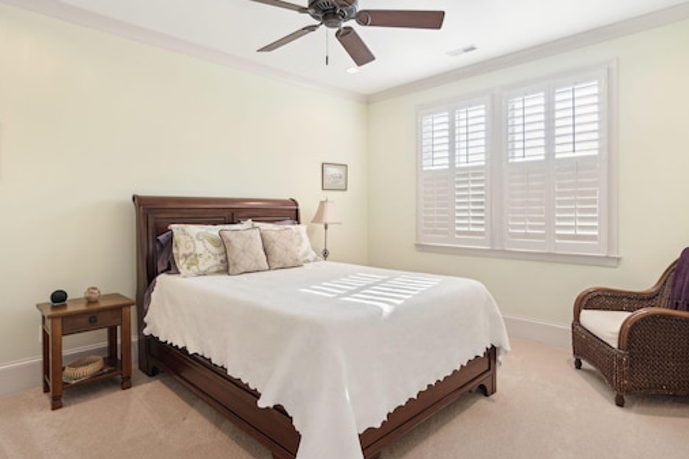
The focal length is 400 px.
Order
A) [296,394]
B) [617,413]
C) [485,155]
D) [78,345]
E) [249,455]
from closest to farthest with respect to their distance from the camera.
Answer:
[296,394] → [249,455] → [617,413] → [78,345] → [485,155]

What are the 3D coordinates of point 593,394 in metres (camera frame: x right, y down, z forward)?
(1.76, 1.16, 2.91)

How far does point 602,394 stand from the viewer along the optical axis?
2.91 meters

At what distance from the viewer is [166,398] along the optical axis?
2.84 meters

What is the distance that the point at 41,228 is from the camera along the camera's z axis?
2.99 metres

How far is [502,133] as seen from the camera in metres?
4.17

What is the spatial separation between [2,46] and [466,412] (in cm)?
410

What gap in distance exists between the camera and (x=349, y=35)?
2.62 metres

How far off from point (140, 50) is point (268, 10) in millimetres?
1259

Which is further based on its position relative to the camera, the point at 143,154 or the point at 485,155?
the point at 485,155

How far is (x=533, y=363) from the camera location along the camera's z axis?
3.50 m

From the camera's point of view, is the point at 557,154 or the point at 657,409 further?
the point at 557,154

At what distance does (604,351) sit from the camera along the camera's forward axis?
288 cm

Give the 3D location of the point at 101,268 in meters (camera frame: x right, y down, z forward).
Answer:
(-2.02, 0.32, 3.31)

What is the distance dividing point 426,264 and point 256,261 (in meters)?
2.34

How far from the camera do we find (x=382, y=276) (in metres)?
3.09

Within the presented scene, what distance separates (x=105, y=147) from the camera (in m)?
3.27

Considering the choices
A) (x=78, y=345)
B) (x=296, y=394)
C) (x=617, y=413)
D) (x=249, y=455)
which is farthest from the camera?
(x=78, y=345)

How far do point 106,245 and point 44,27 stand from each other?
5.66ft

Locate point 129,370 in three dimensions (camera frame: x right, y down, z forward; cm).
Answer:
(-159, 104, 298)

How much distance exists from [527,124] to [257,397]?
138 inches

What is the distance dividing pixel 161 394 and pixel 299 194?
2.56 m

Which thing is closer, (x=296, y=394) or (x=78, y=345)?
(x=296, y=394)
